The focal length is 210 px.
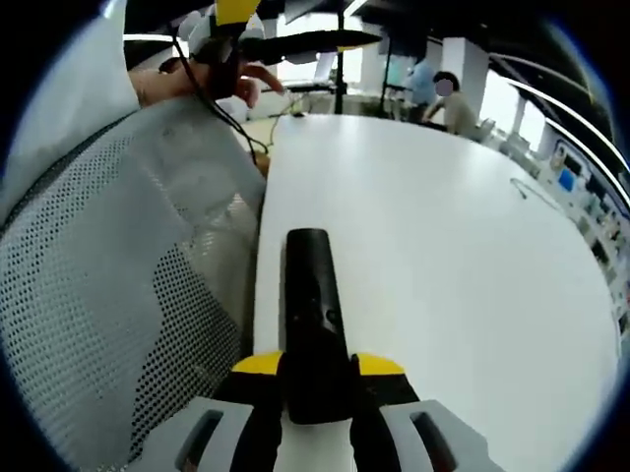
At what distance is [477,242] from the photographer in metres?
0.200

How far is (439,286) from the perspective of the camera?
161mm

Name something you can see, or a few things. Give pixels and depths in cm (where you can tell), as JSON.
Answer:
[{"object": "black remote control", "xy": [309, 305], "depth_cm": 12.4}, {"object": "white table", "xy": [443, 246], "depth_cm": 19.4}, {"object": "white mesh sleeve", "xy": [108, 256]}, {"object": "thin cable", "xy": [536, 192]}]

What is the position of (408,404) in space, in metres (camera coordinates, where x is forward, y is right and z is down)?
(0.056, 0.033, 0.055)

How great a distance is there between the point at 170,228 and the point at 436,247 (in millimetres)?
269

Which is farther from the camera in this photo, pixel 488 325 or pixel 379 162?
pixel 379 162

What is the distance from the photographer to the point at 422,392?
10.4 centimetres

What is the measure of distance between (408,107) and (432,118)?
1.152 feet

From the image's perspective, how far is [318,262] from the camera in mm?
145

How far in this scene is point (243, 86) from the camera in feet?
0.527

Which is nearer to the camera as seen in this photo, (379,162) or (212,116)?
(212,116)

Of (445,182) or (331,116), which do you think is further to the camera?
(331,116)

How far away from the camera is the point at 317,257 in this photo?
5.83 inches

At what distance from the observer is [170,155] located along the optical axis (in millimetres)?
152

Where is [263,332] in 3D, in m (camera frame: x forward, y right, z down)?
(0.134, -0.036, 0.055)

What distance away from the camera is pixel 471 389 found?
97 millimetres

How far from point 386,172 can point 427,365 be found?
0.278 metres

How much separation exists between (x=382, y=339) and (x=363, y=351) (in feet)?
0.053
